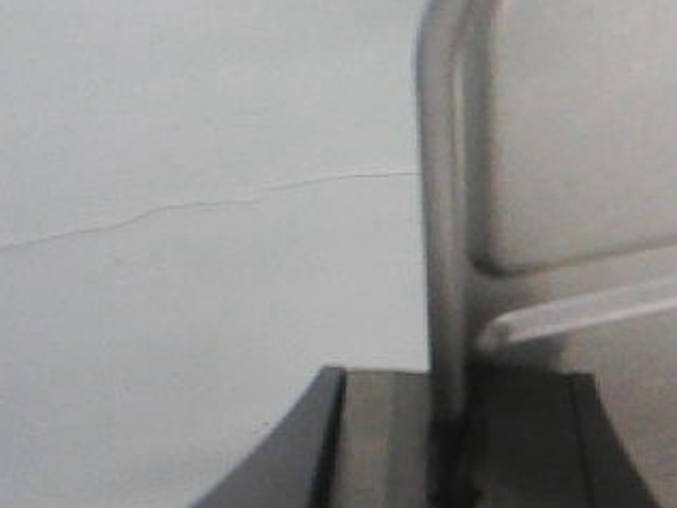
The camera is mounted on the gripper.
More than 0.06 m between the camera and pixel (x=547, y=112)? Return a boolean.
True
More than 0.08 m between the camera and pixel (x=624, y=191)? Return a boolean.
True
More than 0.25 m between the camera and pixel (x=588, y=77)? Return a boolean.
False
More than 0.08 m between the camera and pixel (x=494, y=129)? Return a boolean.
True
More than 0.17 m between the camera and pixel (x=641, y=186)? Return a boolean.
False
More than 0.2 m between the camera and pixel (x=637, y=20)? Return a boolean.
False
